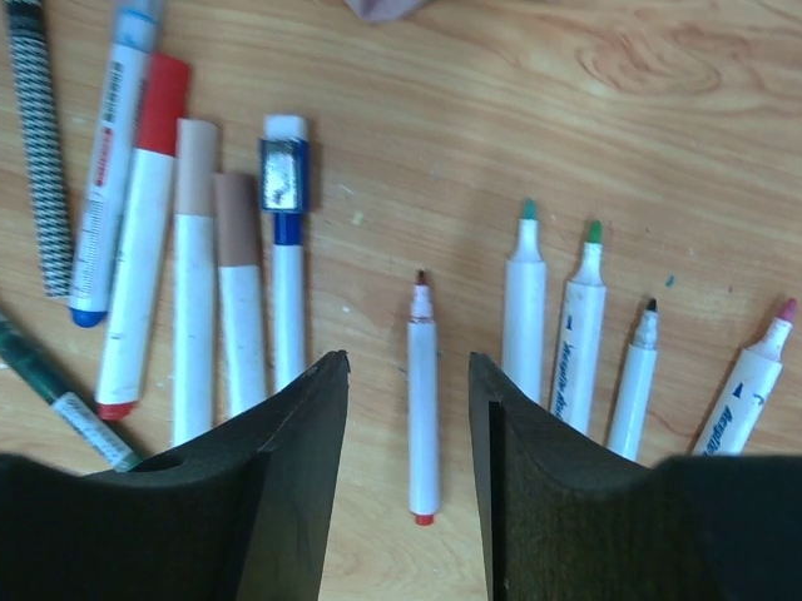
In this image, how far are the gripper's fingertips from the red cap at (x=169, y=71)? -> 12.2 cm.
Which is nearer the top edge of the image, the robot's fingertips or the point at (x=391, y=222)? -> The point at (x=391, y=222).
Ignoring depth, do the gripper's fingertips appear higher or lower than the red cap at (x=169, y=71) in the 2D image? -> Lower.
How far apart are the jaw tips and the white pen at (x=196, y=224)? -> 8.7 cm.
